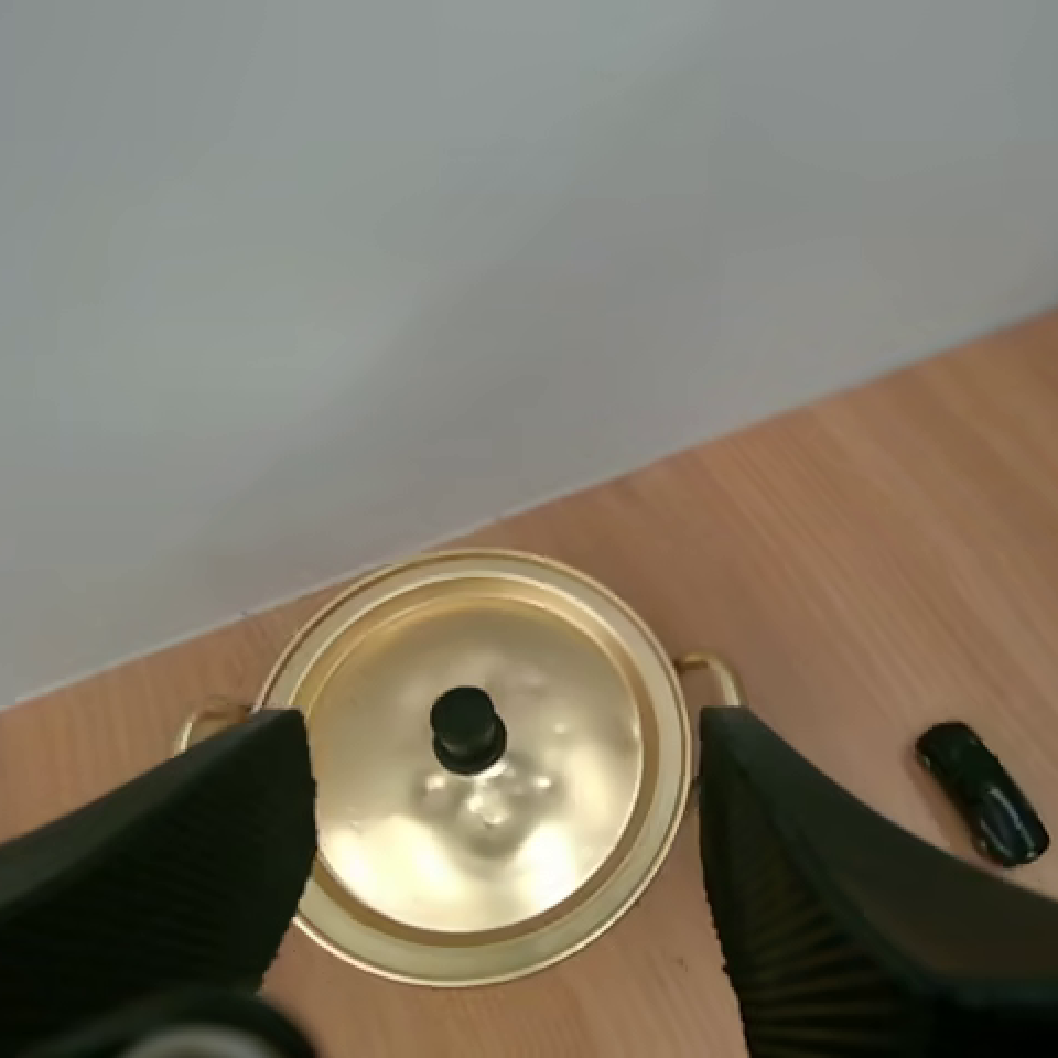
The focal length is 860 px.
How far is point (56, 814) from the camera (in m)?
0.375
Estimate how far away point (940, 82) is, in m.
0.357
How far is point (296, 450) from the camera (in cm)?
35.7
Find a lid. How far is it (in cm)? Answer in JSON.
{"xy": [538, 818], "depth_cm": 31.0}
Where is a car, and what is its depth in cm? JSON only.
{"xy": [981, 790], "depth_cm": 37.5}
